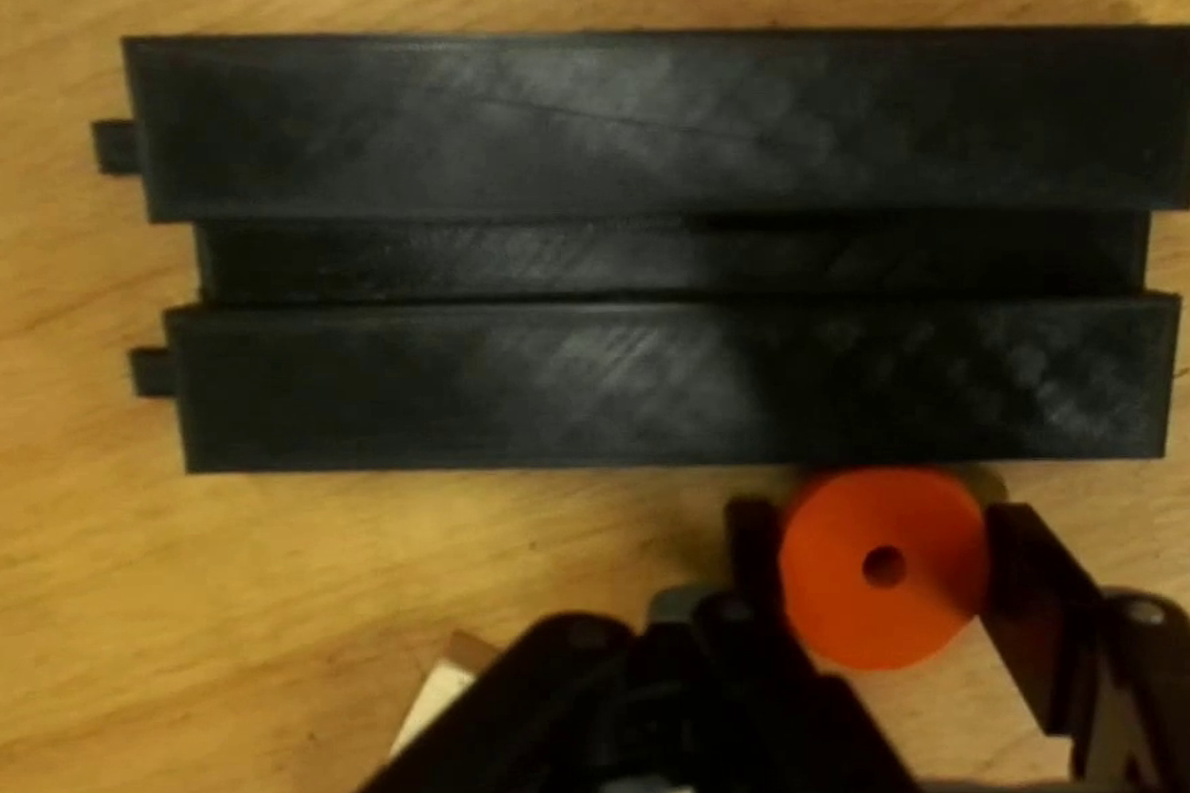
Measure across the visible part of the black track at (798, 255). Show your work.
Actual span ≈ 14.7 cm
Edges: (202, 262), (1143, 251)
Span in pixels = sqrt((1143 - 202)^2 + (262 - 251)^2) = 941 px
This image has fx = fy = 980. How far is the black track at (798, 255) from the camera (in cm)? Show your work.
Distance from the camera = focal length * actual span / span in pixels = 980 * 14.7 / 941 = 15.3 cm
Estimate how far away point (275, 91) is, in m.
0.14
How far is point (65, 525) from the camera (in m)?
0.17
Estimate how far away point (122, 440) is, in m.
0.16
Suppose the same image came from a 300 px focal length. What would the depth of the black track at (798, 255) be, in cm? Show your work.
Distance from the camera = focal length * actual span / span in pixels = 300 * 14.7 / 941 = 4.7 cm
